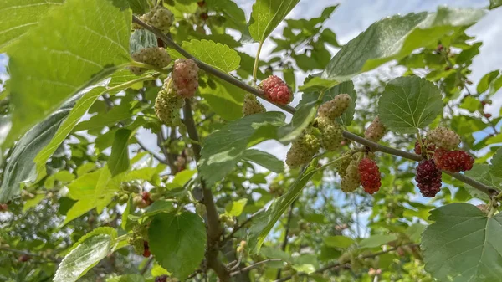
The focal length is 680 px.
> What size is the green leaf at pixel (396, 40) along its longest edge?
74 mm.
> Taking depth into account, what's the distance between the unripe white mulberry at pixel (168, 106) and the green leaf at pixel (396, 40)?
139 mm.
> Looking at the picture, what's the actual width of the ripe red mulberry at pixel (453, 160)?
12 mm.
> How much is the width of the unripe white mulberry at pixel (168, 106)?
16 mm.
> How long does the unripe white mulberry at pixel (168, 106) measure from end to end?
23 mm.
